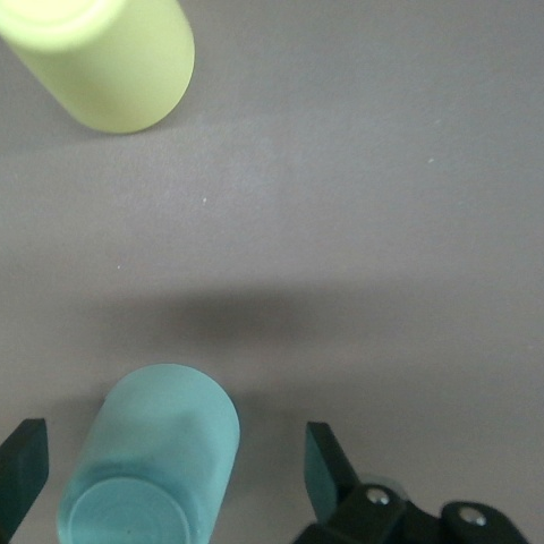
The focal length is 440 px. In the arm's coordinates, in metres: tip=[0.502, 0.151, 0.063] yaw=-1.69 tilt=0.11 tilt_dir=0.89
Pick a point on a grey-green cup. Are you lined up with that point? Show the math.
Grey-green cup: pixel (150, 455)
Going straight down, the gripper lands at: (183, 427)
Offset right in the image ≈ -0.010 m
Offset up in the image ≈ -0.002 m
Image right, in the arm's axes = (cos(yaw), sin(yaw)) = (cos(-1.69), sin(-1.69)) = (-0.119, -0.993)
Image up, in the arm's axes = (-sin(yaw), cos(yaw)) = (0.993, -0.119)
Move = offset right * image right + offset up * image up = -0.010 * (-0.119, -0.993) + (-0.002) * (0.993, -0.119) = (-0.001, 0.010) m
Goal = tip + move = (0.502, 0.151) + (-0.001, 0.010) = (0.501, 0.161) m
Distance to move = sqrt((-0.001)^2 + 0.010^2) = 0.010 m
Lined up (within 0.02 m)? 0.010 < 0.02, so yes
